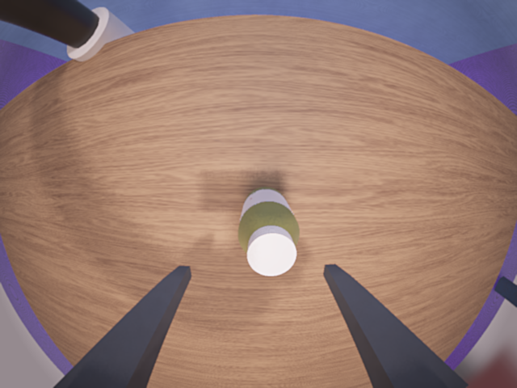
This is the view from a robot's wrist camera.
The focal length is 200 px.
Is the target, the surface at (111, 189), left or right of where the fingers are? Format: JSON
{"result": "left"}
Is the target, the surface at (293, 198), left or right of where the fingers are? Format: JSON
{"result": "right"}
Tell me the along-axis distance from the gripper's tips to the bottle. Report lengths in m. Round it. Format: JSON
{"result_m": 0.02}
